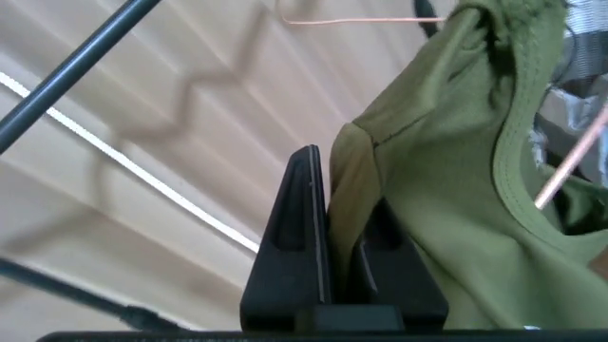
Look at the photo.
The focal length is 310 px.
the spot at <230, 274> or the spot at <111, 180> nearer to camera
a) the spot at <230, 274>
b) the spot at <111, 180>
b)
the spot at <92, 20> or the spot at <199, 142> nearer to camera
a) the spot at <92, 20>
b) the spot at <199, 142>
a)
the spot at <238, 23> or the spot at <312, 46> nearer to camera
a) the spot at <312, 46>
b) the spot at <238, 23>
b)
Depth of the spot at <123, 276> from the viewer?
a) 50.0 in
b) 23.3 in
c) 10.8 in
b)
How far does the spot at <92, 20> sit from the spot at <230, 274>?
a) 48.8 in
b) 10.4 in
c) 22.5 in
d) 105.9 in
c)
